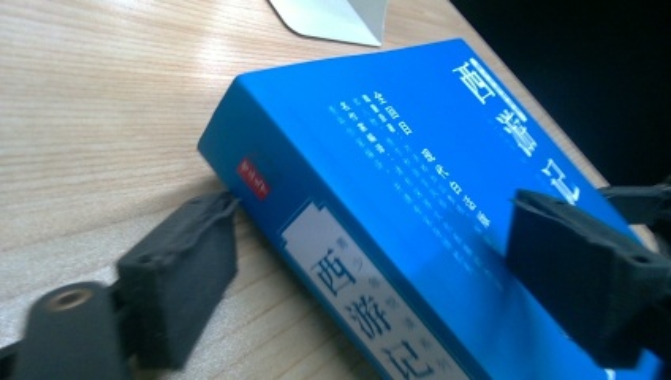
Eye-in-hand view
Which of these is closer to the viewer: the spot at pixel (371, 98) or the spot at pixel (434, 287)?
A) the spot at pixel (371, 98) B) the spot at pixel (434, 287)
B
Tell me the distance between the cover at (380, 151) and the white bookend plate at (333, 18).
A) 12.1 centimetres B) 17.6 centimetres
B
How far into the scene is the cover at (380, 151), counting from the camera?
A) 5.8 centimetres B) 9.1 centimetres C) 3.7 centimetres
B
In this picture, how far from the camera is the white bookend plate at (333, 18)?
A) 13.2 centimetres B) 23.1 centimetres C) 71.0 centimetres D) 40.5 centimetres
B
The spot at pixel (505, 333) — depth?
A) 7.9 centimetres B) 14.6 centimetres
A
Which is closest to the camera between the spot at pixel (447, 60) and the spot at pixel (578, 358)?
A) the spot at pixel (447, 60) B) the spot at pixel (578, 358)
B
